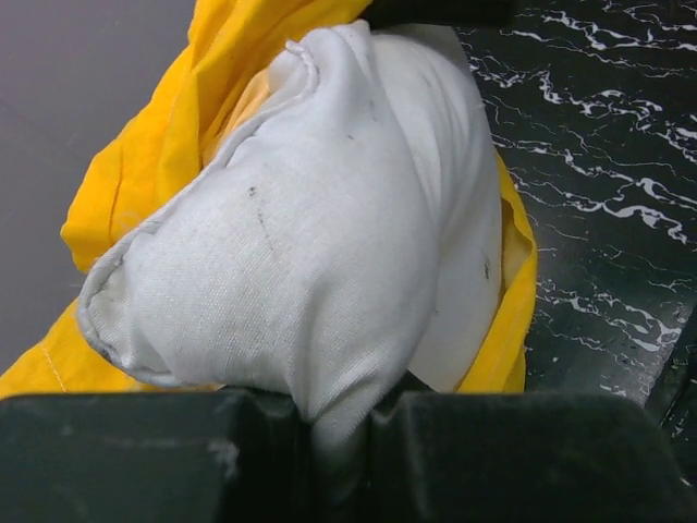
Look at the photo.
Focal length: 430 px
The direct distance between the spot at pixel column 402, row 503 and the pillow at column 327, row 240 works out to 47 mm.
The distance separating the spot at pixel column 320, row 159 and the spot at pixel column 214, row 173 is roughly 23 mm.
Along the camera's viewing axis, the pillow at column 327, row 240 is 74 mm out.
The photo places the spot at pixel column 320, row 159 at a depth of 84 mm.
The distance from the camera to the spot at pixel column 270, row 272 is 71 mm.
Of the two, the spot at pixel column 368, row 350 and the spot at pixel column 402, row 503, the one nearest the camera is the spot at pixel column 402, row 503.
